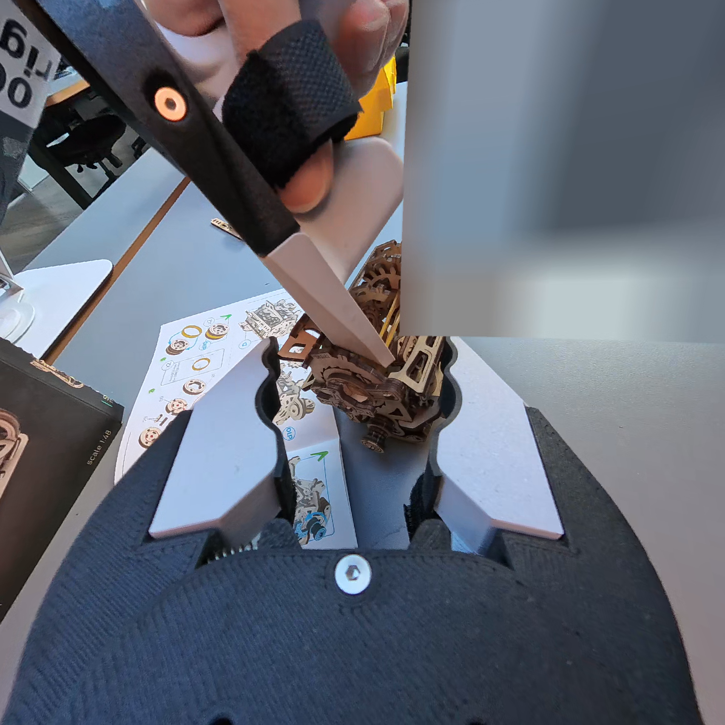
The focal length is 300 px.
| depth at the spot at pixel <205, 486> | 7 cm. |
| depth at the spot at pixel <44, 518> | 17 cm. |
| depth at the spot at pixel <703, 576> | 12 cm. |
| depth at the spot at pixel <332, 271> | 10 cm. |
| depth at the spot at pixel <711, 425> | 15 cm. |
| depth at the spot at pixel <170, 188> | 46 cm. |
